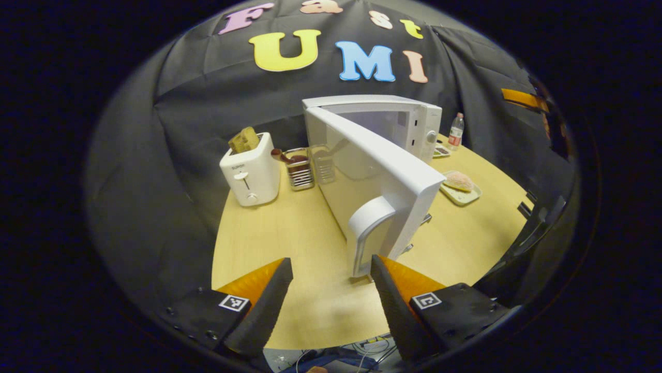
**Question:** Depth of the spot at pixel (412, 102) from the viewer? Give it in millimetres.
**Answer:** 416 millimetres

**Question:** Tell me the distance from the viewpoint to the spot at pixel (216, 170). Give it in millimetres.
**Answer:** 640 millimetres

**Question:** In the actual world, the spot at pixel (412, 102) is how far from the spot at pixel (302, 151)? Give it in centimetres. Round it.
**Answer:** 41 centimetres

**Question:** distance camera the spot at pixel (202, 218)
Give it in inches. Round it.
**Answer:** 26 inches

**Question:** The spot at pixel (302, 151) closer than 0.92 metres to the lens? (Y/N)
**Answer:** Y

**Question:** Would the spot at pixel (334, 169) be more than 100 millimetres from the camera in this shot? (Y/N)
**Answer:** Y

